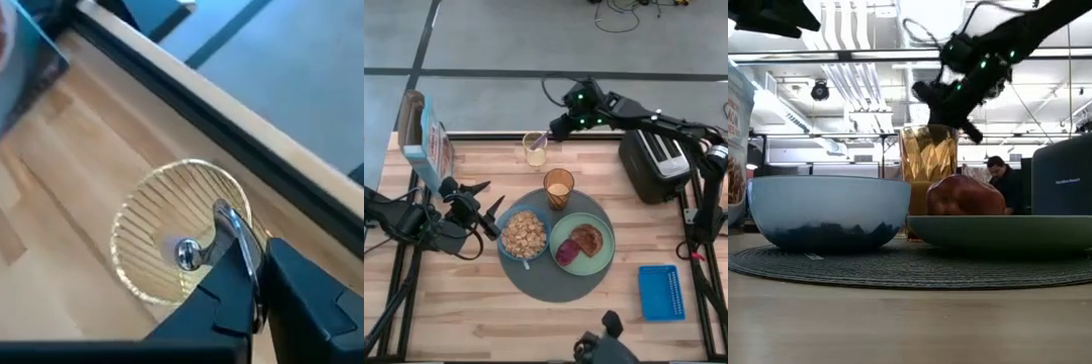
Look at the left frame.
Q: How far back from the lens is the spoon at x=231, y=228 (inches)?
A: ~4.4in
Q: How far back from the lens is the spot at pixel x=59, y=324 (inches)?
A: ~14.0in
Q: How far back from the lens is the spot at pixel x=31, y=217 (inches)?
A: ~16.8in
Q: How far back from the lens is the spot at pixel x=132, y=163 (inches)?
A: ~16.0in
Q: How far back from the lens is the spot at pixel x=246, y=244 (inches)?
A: ~3.8in
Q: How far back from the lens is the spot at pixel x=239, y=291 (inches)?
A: ~2.9in
